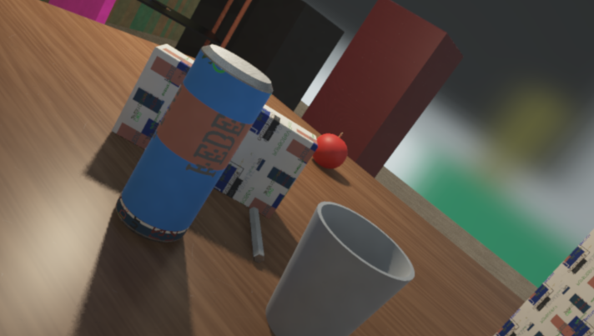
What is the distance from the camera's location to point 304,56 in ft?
8.69

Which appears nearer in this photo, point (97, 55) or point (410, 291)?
point (410, 291)

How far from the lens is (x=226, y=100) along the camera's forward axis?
271mm

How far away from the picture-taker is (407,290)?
495mm

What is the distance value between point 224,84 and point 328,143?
45.6 centimetres

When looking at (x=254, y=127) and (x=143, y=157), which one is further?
(x=254, y=127)

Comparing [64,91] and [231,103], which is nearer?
[231,103]

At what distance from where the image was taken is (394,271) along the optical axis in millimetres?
310

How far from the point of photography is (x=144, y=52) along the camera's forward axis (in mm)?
719

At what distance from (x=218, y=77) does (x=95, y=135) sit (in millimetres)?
181

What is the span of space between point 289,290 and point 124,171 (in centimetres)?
17.5

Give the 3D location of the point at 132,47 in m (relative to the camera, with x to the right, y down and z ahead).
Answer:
(-0.257, -0.188, 0.698)

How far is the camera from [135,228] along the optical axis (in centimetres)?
29.9

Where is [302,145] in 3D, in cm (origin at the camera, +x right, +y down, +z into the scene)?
(0.5, -2.1, 42.2)

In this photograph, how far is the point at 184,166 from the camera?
0.28 meters

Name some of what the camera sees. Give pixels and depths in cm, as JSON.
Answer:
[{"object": "can", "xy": [193, 144], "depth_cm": 28.0}, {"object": "cup", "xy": [334, 281], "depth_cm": 26.8}]

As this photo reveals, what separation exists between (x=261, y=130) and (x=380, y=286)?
20.2 centimetres

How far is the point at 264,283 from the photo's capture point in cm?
34.2
